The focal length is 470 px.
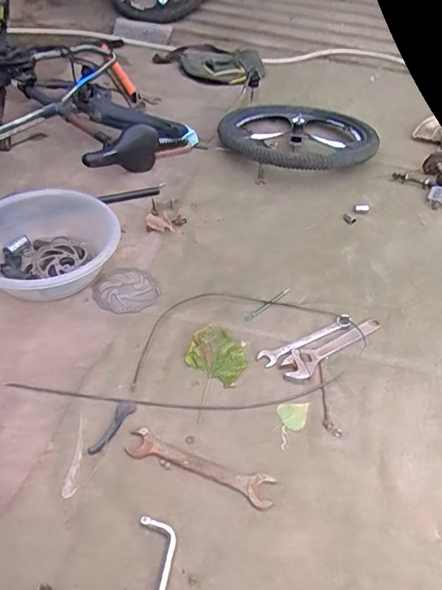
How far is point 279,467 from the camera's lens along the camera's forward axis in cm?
82.4

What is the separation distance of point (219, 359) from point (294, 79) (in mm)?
1217

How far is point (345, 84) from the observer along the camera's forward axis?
1.76m

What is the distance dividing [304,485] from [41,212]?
0.85 m

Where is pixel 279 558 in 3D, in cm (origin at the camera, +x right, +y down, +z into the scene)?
(9.1, 40.5, 72.7)

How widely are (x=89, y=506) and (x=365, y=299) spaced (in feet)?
2.42

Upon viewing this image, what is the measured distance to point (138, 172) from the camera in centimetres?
136.4

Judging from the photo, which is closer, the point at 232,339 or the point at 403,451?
the point at 403,451

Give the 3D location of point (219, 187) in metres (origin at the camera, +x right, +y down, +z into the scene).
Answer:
(-0.003, -0.308, 1.355)

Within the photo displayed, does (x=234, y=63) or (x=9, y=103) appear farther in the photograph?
(x=234, y=63)

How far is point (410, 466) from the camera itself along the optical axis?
84.5 centimetres

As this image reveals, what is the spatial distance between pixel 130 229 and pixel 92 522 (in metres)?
0.72

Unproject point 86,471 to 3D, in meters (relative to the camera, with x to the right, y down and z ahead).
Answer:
(-0.230, 0.299, 0.804)

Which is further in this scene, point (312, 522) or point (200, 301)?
point (200, 301)

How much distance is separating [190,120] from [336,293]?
0.84 metres

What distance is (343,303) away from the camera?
1.11 meters

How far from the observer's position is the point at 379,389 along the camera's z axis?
944 millimetres

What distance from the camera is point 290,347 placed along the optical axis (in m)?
1.01

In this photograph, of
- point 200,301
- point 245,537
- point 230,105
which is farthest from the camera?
point 230,105

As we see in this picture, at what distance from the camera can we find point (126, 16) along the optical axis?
1.81 meters

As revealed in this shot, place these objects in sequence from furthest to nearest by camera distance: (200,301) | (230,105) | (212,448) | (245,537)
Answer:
(230,105) → (200,301) → (212,448) → (245,537)

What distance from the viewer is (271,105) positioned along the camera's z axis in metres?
1.61

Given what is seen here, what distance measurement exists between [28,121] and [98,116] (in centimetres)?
19.5
